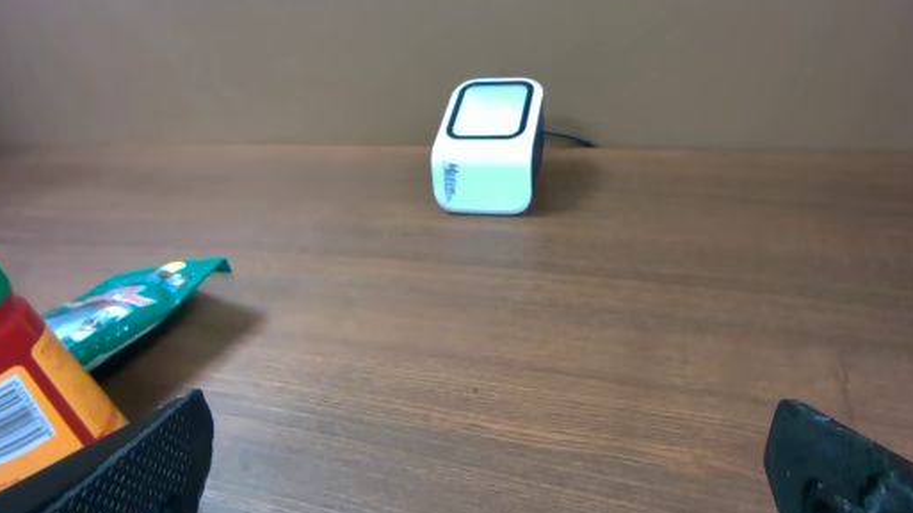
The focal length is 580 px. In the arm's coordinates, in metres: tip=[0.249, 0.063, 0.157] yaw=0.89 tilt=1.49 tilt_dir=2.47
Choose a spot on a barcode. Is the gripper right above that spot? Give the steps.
Barcode: at (6, 415)
Where the gripper would land: below the image
Gap right in the image: about -0.204 m
Gap up in the image: about 0.093 m
Image right, in the arm's axes = (cos(yaw), sin(yaw)) = (cos(0.89), sin(0.89)) = (0.629, 0.777)
Image up, in the arm's axes = (-sin(yaw), cos(yaw)) = (-0.777, 0.629)
Move = gap right * image right + gap up * image up = -0.204 * (0.629, 0.777) + 0.093 * (-0.777, 0.629) = (-0.201, -0.100) m
New position = tip + move = (0.249, 0.063) + (-0.201, -0.100) = (0.048, -0.037) m
Length of the move = sqrt((-0.201)^2 + (-0.100)^2) = 0.225 m
Lined up (within 0.02 m)? 0.225 >= 0.02, so no
